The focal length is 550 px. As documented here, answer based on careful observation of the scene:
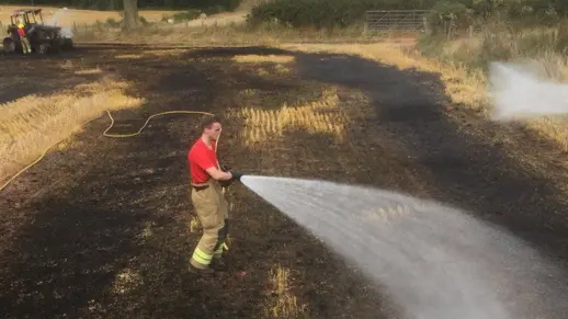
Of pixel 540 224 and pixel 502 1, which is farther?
pixel 502 1

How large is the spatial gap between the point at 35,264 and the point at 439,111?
8.81 meters

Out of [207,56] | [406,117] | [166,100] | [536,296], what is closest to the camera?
[536,296]

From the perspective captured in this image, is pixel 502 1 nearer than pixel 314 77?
No

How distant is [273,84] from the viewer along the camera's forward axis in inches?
611

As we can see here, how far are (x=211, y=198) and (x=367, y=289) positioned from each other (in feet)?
5.78

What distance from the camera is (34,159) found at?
9.48m

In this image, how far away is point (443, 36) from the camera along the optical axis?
24.5 m

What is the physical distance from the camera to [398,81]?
50.9 feet

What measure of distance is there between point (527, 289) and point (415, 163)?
12.6 feet

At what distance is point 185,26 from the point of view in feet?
116

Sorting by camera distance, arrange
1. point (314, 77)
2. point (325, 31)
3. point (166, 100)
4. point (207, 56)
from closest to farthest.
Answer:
1. point (166, 100)
2. point (314, 77)
3. point (207, 56)
4. point (325, 31)

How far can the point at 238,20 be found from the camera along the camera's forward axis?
137 feet

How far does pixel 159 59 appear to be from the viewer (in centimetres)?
2100

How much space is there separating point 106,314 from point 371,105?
29.4ft

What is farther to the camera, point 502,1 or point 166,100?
point 502,1

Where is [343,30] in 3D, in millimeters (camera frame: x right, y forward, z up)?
(3444, 31631, 7443)

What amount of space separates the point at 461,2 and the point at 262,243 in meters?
30.2

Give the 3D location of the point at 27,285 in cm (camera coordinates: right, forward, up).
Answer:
(-254, 558, -125)

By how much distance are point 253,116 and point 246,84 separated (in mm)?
3822

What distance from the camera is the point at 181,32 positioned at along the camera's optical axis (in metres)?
32.7

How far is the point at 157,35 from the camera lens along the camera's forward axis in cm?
3173

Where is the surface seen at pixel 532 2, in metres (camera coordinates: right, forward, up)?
(14.33, 31.28, 9.05)
